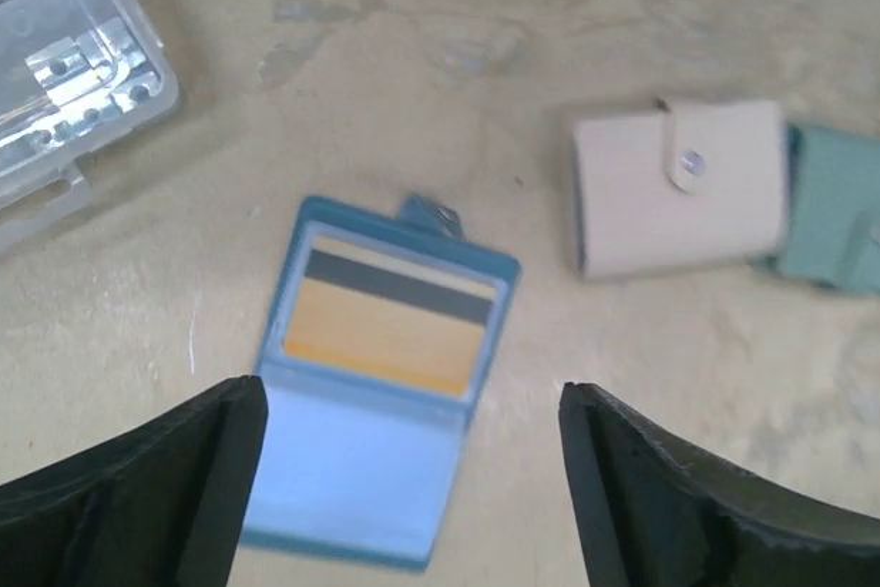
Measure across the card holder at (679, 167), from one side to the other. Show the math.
Actual size: about 7.7 cm
Edges: (675, 101), (685, 266)
Apparent size = sqrt((685 - 675)^2 + (266 - 101)^2) = 165 px
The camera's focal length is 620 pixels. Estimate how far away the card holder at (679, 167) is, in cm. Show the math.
Distance from the camera = focal length * actual size / apparent size = 620 * 7.7 / 165 = 28.9 cm
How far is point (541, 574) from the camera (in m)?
0.318
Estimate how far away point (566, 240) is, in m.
0.298
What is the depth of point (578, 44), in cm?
28.9
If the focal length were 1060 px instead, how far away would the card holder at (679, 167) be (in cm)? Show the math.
Distance from the camera = focal length * actual size / apparent size = 1060 * 7.7 / 165 = 49.5 cm
